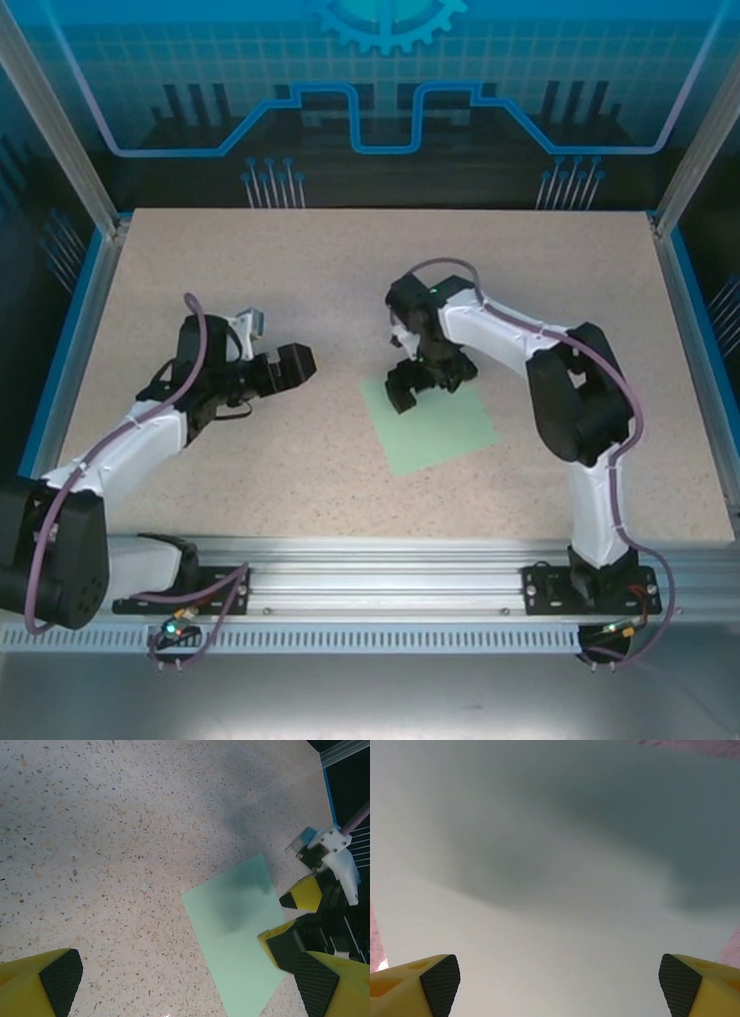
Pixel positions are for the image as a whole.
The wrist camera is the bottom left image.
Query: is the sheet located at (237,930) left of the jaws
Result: No
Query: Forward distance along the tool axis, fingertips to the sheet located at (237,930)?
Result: Around 16.7 cm to go.
